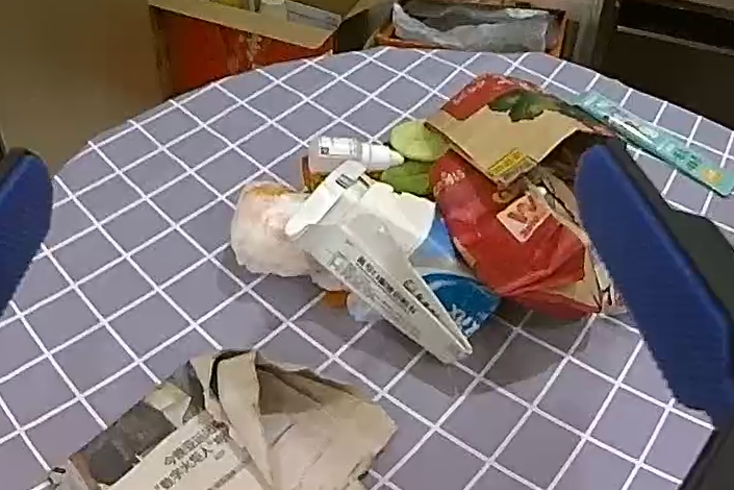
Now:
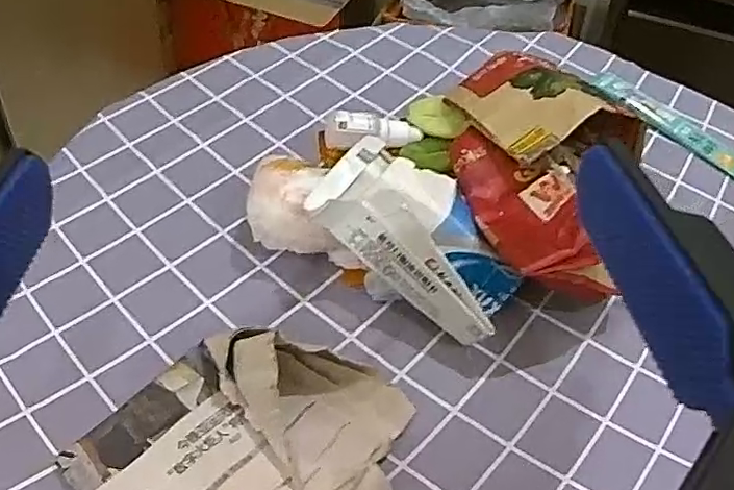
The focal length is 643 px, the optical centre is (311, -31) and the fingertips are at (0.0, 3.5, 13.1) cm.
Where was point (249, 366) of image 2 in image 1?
[232, 385]
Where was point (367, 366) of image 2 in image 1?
[348, 385]
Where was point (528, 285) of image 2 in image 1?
[506, 304]
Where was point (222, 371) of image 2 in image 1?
[206, 390]
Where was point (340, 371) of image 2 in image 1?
[322, 390]
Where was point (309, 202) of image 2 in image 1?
[290, 227]
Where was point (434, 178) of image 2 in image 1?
[413, 202]
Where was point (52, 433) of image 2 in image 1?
[44, 450]
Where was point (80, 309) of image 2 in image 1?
[72, 331]
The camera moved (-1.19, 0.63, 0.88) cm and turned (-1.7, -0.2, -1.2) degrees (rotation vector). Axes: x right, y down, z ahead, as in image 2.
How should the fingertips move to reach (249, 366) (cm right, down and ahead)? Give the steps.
Same point in image 1: (232, 385)
Lens distortion: too large to triangulate
Depth ~ 24.1 cm
Right of the camera ~ -2.7 cm
Down from the camera ~ 17.3 cm
Offset = (right, down, depth) - fingertips = (-2.7, 17.3, 24.1) - (0.0, 3.5, 13.1) = (-2.7, 13.8, 11.0) cm
If I closed now, would that point be between the fingertips? no
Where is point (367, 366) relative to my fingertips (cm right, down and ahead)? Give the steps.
Same point in image 1: (348, 385)
Lens distortion: too large to triangulate
Depth ~ 26.0 cm
Right of the camera ~ 2.6 cm
Down from the camera ~ 18.6 cm
Offset = (right, down, depth) - fingertips = (2.6, 18.6, 26.0) - (0.0, 3.5, 13.1) = (2.6, 15.1, 12.9) cm
If I closed now, would that point be between the fingertips? no
